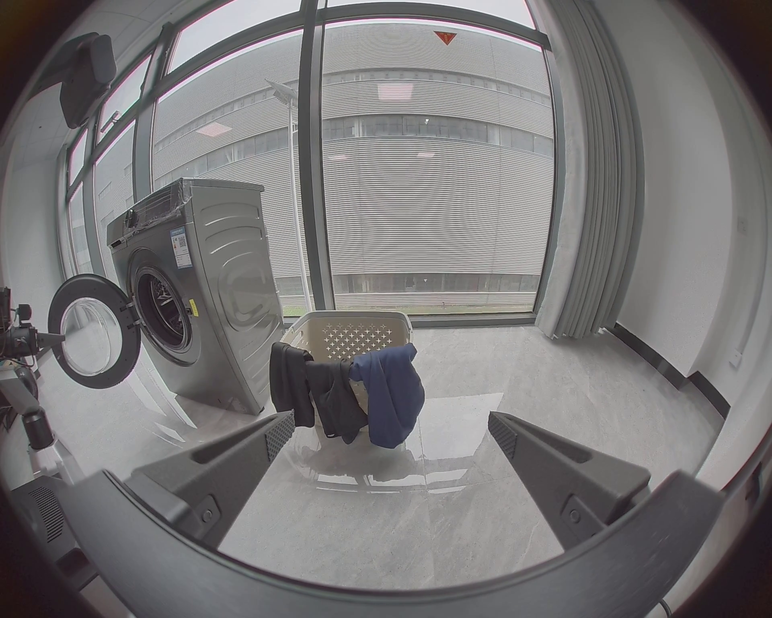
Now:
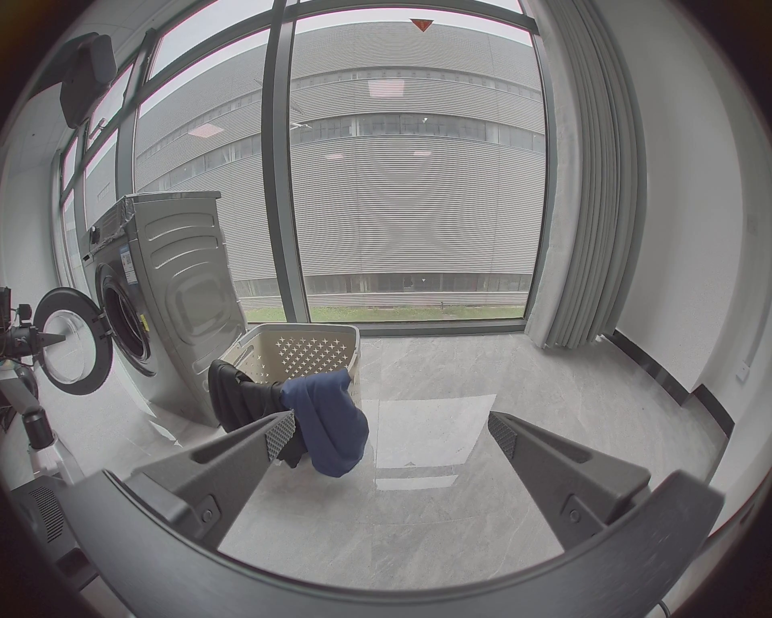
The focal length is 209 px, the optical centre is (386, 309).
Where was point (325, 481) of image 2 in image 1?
[377, 455]
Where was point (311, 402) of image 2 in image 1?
[383, 373]
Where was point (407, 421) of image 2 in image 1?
[442, 400]
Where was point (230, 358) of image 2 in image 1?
[288, 341]
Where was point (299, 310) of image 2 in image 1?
[328, 306]
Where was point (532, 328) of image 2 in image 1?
[541, 320]
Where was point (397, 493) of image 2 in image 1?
[443, 461]
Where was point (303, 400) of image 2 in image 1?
[376, 371]
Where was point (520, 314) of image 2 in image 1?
[529, 308]
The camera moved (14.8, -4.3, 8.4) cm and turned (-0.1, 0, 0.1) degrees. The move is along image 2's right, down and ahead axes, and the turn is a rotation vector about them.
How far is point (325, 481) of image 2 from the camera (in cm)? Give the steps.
Match in image 1: (377, 455)
Lens distortion: too large to triangulate
Depth by eye: about 48.9 cm
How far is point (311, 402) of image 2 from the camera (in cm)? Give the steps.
Match in image 1: (383, 373)
Lens distortion: too large to triangulate
Depth by eye: about 39.6 cm
